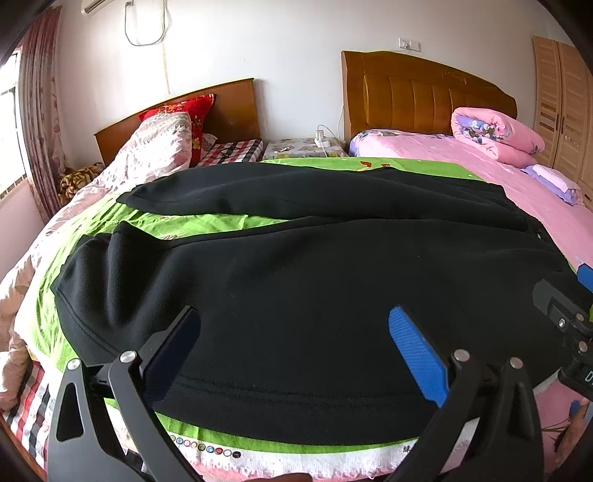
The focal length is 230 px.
<question>How much extra distance from the camera does the spot at x=438, y=80 have compared with the spot at x=316, y=362 (m)?</question>
<answer>My estimate is 0.930 meters.</answer>
<question>Camera-to-spot at x=175, y=366 range (m)?</question>
<answer>Around 0.078 meters.</answer>
<question>How much farther into the scene does the spot at x=214, y=112 lie than the spot at x=231, y=207 (m)?</question>
<answer>Close to 1.014 meters.</answer>
<question>Range to the spot at x=413, y=112 (m)?</question>
<answer>The depth is 1.224 meters.</answer>
